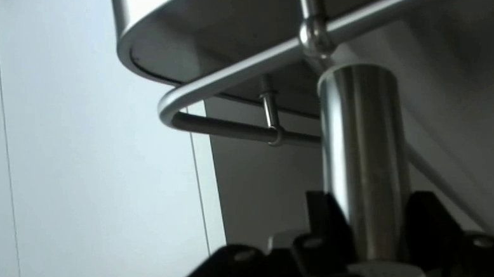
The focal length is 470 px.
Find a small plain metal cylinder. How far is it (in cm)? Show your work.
Location: (362, 122)
Opposite edges: (323, 179), (406, 170)
Size in the image = √((406 − 323)² + (179 − 170)²) = 83 px
Physical size ≈ 2.8 cm
Depth = focal length × physical size ÷ size in the image = 470 × 2.8 ÷ 83 = 15.9 cm
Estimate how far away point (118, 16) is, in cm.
20.8
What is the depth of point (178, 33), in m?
0.211
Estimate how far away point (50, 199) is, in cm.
48.8
